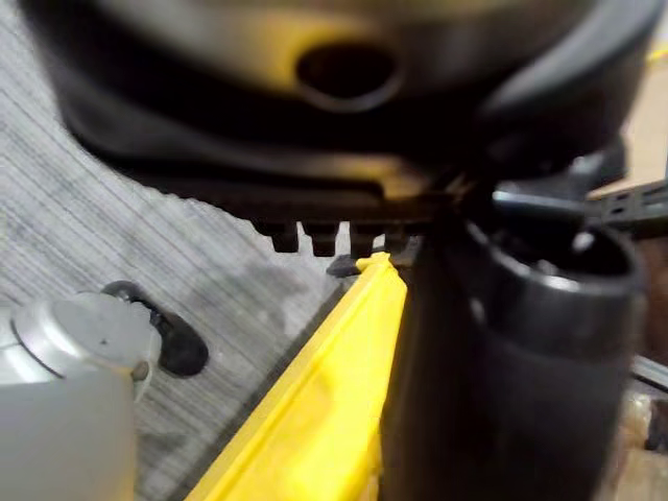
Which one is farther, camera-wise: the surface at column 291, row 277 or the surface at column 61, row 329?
surface at column 291, row 277
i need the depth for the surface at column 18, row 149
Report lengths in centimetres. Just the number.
45.1
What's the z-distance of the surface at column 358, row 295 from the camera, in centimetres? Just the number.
51.0
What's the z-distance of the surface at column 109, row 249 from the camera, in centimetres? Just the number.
50.3
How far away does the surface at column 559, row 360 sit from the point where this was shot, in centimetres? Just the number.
4.3
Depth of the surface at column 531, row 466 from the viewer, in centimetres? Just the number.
4.5
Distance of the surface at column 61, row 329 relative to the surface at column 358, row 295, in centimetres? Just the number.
37.4
